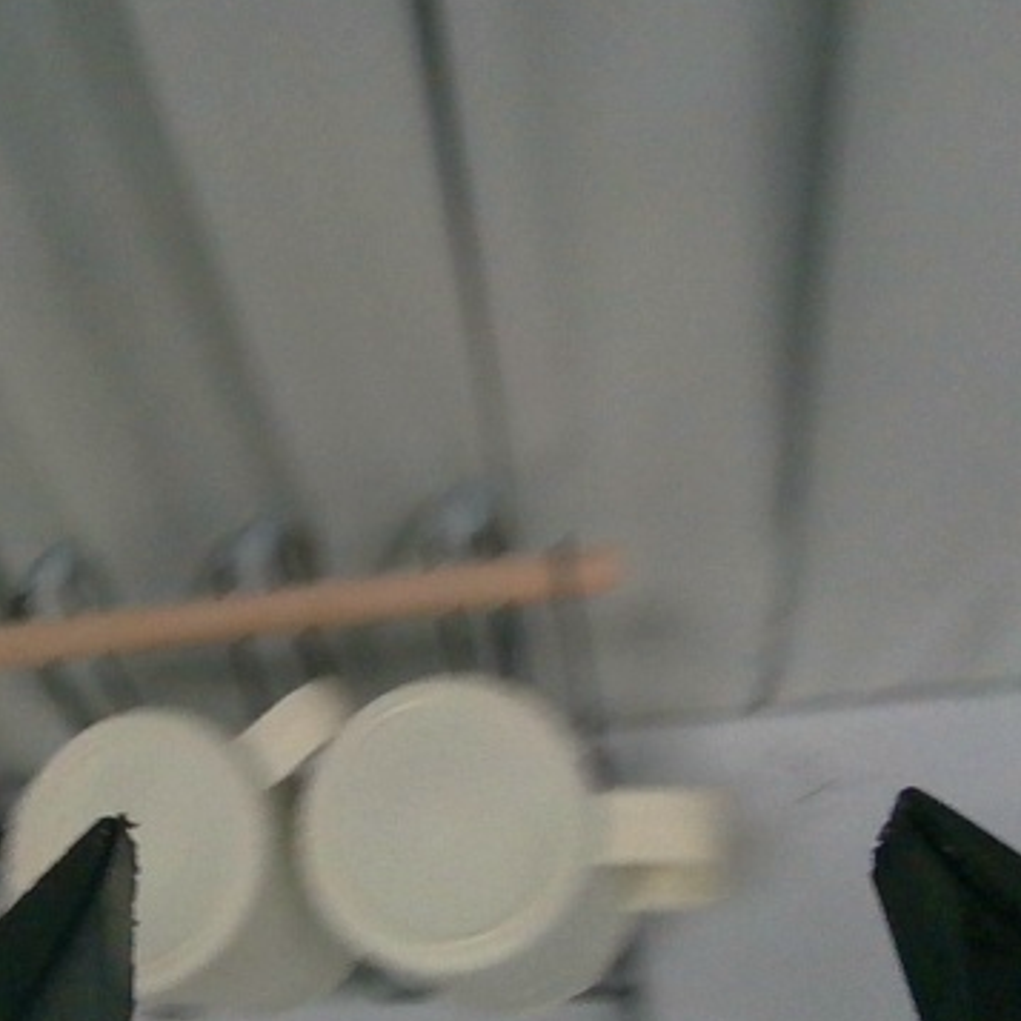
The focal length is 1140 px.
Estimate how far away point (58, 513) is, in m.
0.390
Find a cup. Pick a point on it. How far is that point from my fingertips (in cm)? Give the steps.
Where the fingertips would meet: at (453, 827), depth ≈ 10.0 cm
Cup: at (467, 859), depth ≈ 28.5 cm
Ahead = object depth - fingertip depth = 28.5 - 10.0 = 18.5 cm
Right of the fingertips ≈ 1.8 cm
Down from the fingertips ≈ 4.9 cm
Distance = √(ahead² + right² + down²) = √(18.5² + 1.8² + 4.9²) = 19.2 cm
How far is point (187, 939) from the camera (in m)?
0.292
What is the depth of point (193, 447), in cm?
38.3
